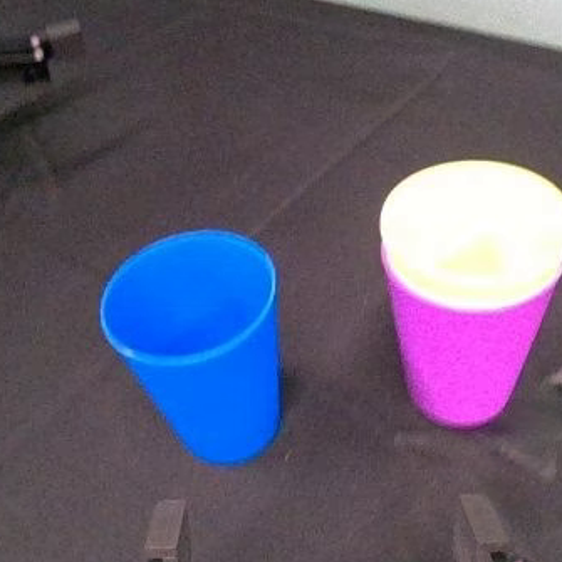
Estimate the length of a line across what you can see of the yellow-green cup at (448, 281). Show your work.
Physical size ≈ 6.0 cm
Endpoints: (382, 253), (542, 321)
Size in the image = sqrt((542 - 382)^2 + (321 - 253)^2) = 174 px
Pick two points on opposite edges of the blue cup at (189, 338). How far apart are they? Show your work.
Physical size ≈ 9.2 cm
Endpoints: (185, 232), (195, 455)
Size in the image = sqrt((195 - 185)^2 + (455 - 232)^2) = 223 px
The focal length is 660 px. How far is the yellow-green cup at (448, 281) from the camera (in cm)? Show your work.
Depth = focal length * physical size / size in the image = 660 * 6.0 / 174 = 22.8 cm
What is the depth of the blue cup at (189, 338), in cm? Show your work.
Depth = focal length * physical size / size in the image = 660 * 9.2 / 223 = 27.2 cm
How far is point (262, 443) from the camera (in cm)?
27.6
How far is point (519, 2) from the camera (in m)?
0.752
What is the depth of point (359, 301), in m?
0.335
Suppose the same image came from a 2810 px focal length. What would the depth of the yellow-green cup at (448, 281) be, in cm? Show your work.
Depth = focal length * physical size / size in the image = 2810 * 6.0 / 174 = 96.9 cm
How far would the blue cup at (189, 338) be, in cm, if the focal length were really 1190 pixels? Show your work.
Depth = focal length * physical size / size in the image = 1190 * 9.2 / 223 = 49.1 cm
